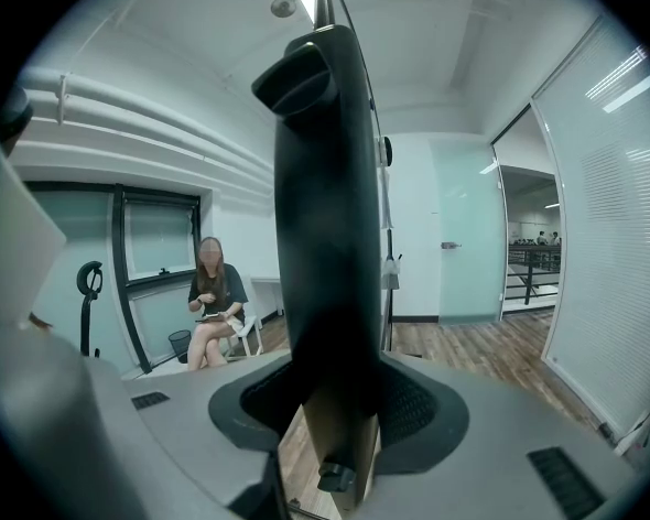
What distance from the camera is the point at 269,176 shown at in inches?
83.38

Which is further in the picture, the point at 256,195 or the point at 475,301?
the point at 256,195

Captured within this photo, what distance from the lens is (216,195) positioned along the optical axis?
5.480 feet

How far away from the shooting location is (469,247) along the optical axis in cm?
160.1

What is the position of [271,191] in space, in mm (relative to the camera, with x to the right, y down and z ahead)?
(-880, -1130, 2588)

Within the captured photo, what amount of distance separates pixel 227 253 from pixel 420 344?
2.411 meters

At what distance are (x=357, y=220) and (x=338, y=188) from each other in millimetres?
14

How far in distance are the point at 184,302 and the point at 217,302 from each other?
851 mm

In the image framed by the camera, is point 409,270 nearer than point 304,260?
No

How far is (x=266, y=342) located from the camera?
73.96 inches

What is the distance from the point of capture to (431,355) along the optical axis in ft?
4.123

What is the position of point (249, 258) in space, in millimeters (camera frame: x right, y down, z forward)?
(-1043, -28, 2210)

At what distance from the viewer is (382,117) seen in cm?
185.2

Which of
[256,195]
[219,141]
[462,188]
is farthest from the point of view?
[256,195]

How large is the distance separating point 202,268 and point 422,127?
2951mm

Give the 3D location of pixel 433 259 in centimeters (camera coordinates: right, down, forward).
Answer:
(132.3, -1.7, 179.8)

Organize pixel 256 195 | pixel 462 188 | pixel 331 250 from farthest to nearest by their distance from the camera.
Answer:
pixel 256 195 > pixel 462 188 > pixel 331 250

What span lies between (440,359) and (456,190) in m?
1.911

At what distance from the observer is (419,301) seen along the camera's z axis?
6.282 feet

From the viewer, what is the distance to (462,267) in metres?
1.661

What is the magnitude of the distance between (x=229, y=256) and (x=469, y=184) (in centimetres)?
306.5

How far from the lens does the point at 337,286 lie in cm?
6.5

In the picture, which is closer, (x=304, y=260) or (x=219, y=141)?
(x=304, y=260)
